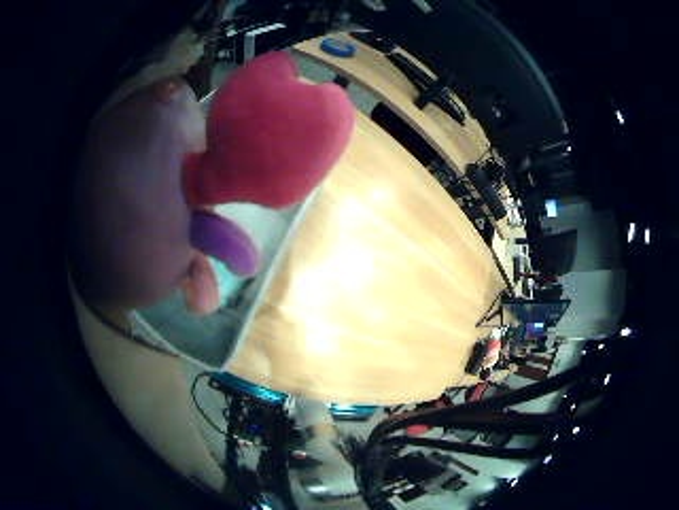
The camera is 13.1 inches above the tabletop.
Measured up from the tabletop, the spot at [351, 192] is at 0.0 inches.
